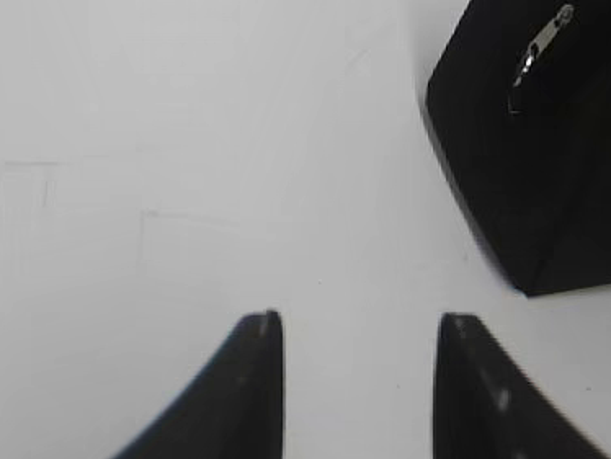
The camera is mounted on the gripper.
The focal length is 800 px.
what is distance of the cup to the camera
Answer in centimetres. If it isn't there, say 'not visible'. not visible
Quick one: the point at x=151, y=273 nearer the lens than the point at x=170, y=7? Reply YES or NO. YES.
